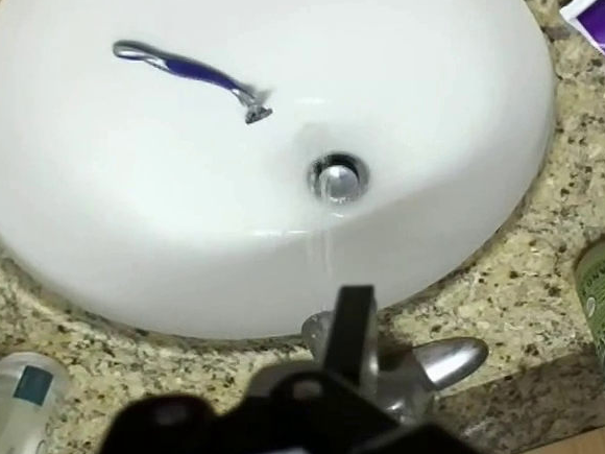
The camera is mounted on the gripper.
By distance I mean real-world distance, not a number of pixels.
The distance of the spot at pixel (389,71) from the spot at pixel (360,211) is about 0.130 metres.
The camera is separated from the spot at pixel (389,71) by 0.519 metres.
The distance of the spot at pixel (130,383) from the spot at pixel (324,17) is about 0.354 metres.
The distance from the camera to the spot at pixel (130,383) is 0.670 metres.
